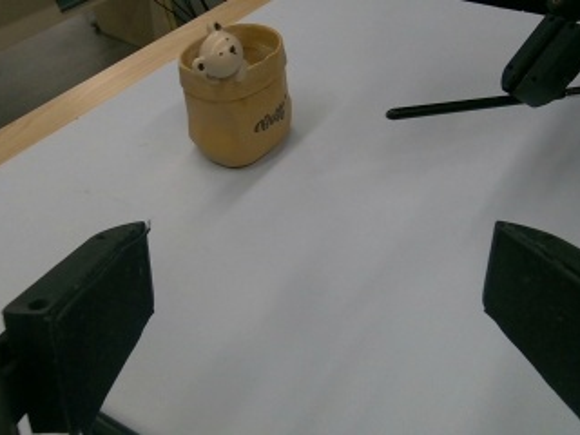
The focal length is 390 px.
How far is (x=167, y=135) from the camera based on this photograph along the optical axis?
34.4cm

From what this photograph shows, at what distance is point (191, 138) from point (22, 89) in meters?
1.736

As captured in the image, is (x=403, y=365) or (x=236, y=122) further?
(x=236, y=122)

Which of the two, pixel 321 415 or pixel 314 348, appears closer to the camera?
pixel 321 415

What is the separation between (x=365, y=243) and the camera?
25.5 centimetres

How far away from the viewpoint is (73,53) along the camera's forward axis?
1.777 meters

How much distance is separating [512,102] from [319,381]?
0.181 metres

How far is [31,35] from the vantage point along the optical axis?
122.5 centimetres

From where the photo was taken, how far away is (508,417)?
186 mm

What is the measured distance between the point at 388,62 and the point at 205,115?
0.209 metres

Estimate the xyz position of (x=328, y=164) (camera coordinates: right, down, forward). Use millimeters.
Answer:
(30, -41, 305)

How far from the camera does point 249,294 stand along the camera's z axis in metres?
0.237

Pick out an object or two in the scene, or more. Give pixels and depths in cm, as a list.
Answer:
- tan cup (234, 95): 26.1 cm

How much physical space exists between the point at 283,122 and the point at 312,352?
175 millimetres

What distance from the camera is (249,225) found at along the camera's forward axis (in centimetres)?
27.1

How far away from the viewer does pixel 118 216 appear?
28.7 centimetres

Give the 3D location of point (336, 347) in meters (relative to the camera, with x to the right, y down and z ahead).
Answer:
(0.025, 0.070, 0.213)

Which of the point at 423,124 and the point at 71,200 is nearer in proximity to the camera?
the point at 71,200
